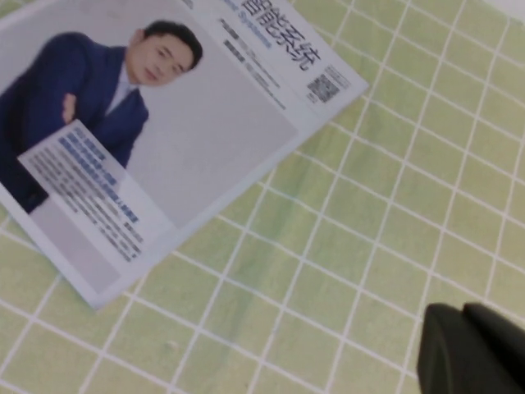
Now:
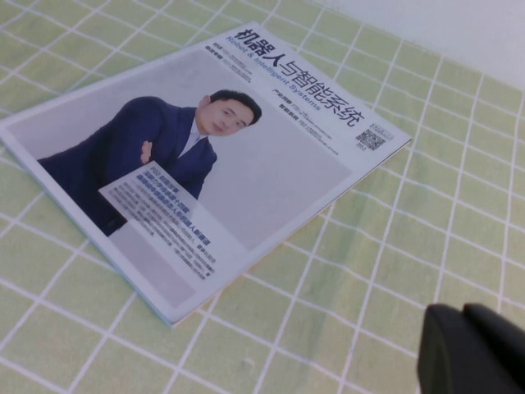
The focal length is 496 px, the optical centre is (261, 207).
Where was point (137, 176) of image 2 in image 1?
[59, 140]
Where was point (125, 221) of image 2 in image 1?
[47, 195]
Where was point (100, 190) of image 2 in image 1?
[19, 158]
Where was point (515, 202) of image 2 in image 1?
[467, 162]
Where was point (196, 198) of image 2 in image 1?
[124, 167]
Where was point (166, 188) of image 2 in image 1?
[91, 154]
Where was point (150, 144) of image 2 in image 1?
[73, 97]
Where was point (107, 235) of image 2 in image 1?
[28, 212]
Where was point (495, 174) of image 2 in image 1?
[453, 128]
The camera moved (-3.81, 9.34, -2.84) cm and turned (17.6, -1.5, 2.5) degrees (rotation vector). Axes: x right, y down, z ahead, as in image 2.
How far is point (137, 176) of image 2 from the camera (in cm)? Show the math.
Same point in image 1: (59, 140)
Lens distortion: small
With the camera's turn undone = (59, 140) rotated by (-17.6, 1.5, -2.5) degrees = (73, 302)
Shift in y = 302 - 176 = 126 px
Pixels from centre = 302 - 207 = 95 px
Depth = (focal length * move down - pixels from centre * move ahead) / shift = (496 * 9.34 - 95 * (-2.84)) / 126 = (4632.64 - (-269.8)) / 126 = 4902.44 / 126 = 38.9 cm
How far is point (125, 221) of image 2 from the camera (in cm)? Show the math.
Same point in image 1: (47, 195)
Lens distortion: small
With the camera's turn undone = (47, 195) rotated by (-17.6, 1.5, -2.5) degrees = (56, 360)
Shift in y = 360 - 221 = 139 px
Pixels from centre = 360 - 207 = 153 px
Depth = (focal length * move down - pixels from centre * move ahead) / shift = (496 * 9.34 - 153 * (-2.84)) / 139 = (4632.64 - (-434.52)) / 139 = 5067.16 / 139 = 36.5 cm
